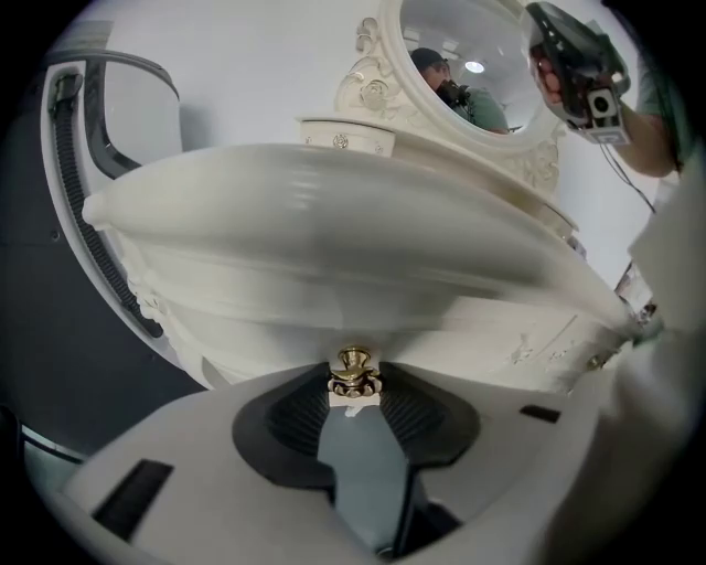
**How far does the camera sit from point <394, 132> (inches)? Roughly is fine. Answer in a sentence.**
Looking through the camera, point <394, 132> is about 9 in away.

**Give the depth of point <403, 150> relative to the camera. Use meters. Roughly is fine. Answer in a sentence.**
From the viewpoint of this photo, point <403, 150> is 0.27 m away.

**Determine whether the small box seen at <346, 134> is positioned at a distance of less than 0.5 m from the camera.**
Yep.

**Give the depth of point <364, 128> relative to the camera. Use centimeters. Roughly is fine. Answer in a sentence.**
The depth of point <364, 128> is 22 cm.

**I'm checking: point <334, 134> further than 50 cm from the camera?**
Nope.

